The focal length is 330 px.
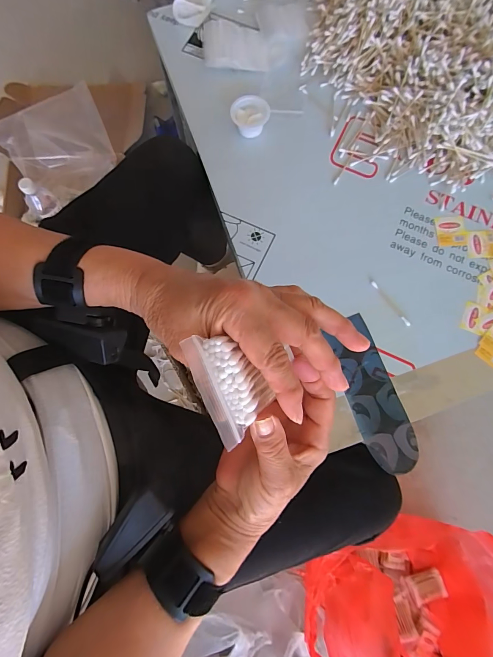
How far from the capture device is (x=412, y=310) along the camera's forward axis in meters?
0.426

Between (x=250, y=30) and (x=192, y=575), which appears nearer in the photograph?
(x=192, y=575)

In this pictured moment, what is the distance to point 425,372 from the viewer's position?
1.341 ft

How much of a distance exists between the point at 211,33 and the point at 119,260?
492mm

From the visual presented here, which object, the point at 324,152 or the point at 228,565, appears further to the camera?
the point at 324,152

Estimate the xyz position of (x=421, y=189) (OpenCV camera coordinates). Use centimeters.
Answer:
(24.5, -19.5, 46.0)

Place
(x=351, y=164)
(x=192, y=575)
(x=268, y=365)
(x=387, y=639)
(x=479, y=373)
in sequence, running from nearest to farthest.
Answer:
(x=268, y=365), (x=192, y=575), (x=479, y=373), (x=351, y=164), (x=387, y=639)

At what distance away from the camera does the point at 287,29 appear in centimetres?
50.5

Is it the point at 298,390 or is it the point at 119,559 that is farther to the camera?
the point at 119,559

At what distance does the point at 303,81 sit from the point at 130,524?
60.8cm

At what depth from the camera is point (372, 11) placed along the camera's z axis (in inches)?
17.69

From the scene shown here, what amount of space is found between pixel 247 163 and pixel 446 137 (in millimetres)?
274

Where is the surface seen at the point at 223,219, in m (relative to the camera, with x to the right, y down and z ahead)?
(-0.032, -0.151, 0.456)

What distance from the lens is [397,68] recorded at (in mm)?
464

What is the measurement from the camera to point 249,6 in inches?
20.82

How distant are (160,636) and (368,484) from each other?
253 millimetres

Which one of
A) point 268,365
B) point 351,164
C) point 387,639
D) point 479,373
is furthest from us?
point 387,639

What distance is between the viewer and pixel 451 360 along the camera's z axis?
412mm

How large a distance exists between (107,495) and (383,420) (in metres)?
0.309

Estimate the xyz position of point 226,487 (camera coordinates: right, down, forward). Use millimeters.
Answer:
(-15, 123, 254)

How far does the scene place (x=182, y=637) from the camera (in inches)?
8.65

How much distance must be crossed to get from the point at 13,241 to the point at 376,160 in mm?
458

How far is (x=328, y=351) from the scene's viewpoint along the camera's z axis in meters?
0.218
